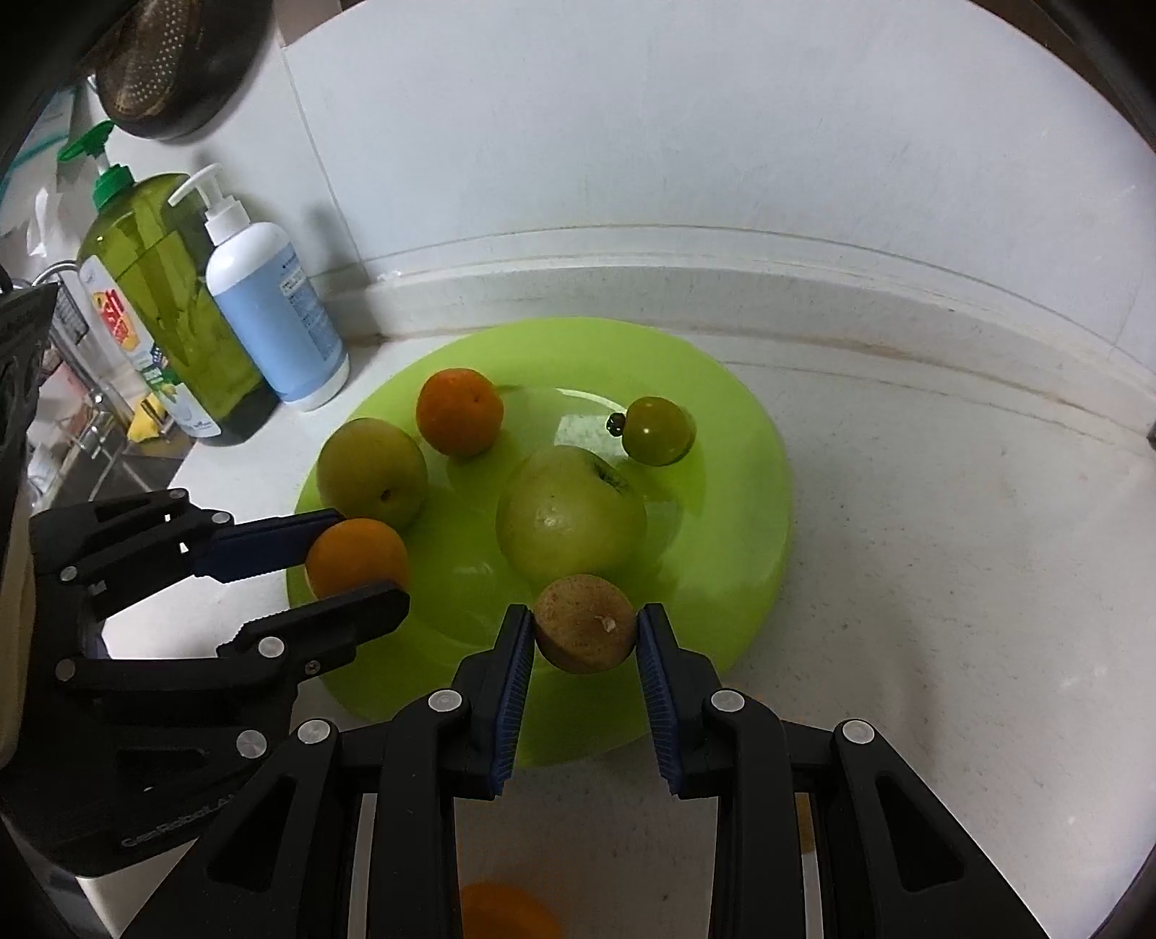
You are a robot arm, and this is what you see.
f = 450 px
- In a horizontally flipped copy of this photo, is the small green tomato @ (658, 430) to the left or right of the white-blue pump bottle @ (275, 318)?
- Left.
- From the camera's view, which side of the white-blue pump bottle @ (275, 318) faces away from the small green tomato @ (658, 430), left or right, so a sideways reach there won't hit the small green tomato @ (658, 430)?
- Left.
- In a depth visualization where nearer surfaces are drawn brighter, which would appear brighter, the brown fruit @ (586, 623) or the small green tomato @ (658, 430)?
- The brown fruit.
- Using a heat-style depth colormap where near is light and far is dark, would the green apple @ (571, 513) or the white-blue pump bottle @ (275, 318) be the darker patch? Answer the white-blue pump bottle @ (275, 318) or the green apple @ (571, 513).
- The white-blue pump bottle.
